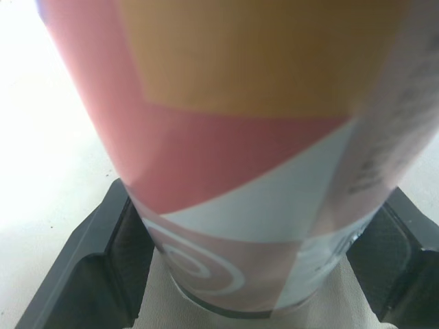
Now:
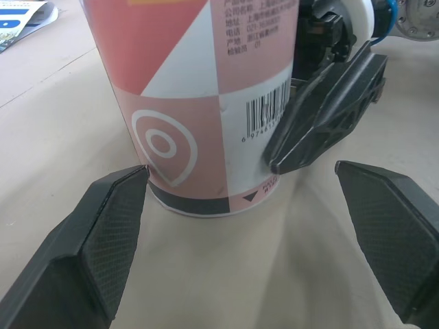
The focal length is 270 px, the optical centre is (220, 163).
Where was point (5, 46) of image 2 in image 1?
out of view
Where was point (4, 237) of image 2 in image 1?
out of view
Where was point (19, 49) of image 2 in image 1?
out of view
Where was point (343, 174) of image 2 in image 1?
on the gripper
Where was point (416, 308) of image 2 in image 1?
on the gripper
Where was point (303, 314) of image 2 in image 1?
out of view
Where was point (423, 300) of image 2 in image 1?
on the gripper
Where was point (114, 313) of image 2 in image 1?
on the gripper
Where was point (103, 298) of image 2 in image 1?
on the gripper
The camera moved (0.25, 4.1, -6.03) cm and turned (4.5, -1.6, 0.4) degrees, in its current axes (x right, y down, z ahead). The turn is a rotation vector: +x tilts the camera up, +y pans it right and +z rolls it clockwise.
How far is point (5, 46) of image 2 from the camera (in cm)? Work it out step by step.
Same point in image 1: out of view, so can't triangulate
Depth ≈ 26.0 cm
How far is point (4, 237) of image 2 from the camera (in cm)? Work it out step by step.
Same point in image 1: out of view, so can't triangulate
Depth ≈ 12.0 cm
